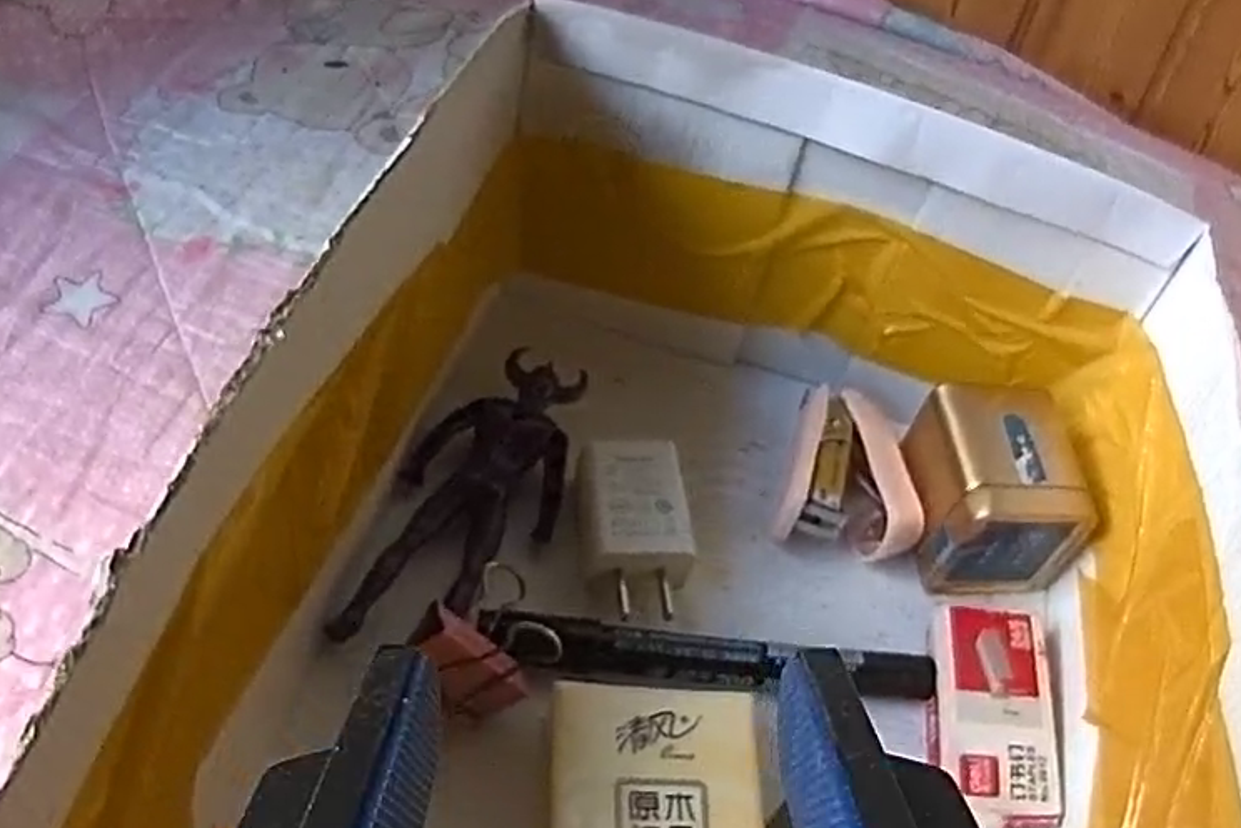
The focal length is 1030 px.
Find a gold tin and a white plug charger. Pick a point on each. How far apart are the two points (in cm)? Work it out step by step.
Gold tin: at (998, 491), depth ≈ 28.7 cm
White plug charger: at (631, 521), depth ≈ 29.5 cm
Difference across the image ≈ 10.8 cm
Depth difference = 29.5 - 28.7 = 0.8 cm
Total distance = sqrt(difference across the image^2 + depth difference^2) = sqrt(10.8^2 + 0.8^2) = 10.8 cm
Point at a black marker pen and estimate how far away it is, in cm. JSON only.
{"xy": [714, 646], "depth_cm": 28.4}
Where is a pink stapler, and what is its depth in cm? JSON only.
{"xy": [839, 471], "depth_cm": 31.9}
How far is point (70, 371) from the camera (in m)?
0.323
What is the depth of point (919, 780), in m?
0.092
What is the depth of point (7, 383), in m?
0.314
